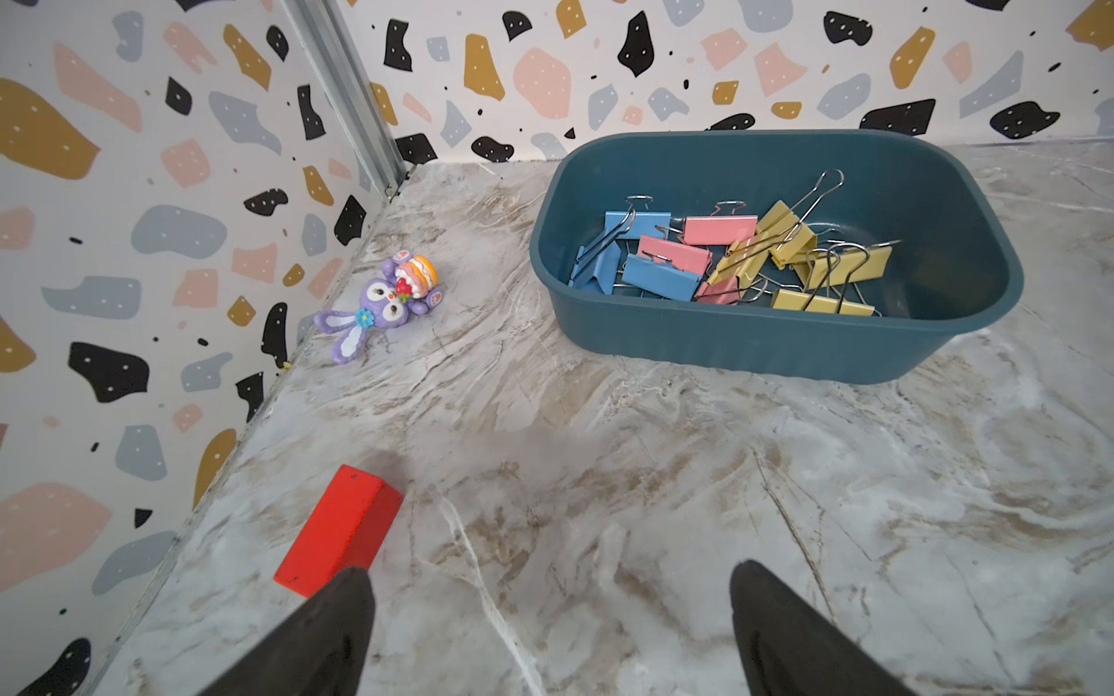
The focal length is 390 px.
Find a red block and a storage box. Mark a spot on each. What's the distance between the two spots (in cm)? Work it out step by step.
Red block: at (343, 530), depth ≈ 19.7 cm
Storage box: at (777, 356), depth ≈ 22.3 cm
Offset in the image plane ≈ 24.8 cm
Depth offset = 22.3 − 19.7 = 2.6 cm
Straight-line distance = √(offset in the image plane² + depth offset²) = √(24.8² + 2.6²) = 24.9 cm
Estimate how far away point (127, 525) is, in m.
0.26
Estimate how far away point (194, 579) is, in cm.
22.0
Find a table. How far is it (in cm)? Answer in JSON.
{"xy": [602, 483], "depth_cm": 22.1}
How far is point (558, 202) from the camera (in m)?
0.28
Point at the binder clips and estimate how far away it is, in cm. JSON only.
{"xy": [723, 258], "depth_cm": 29.6}
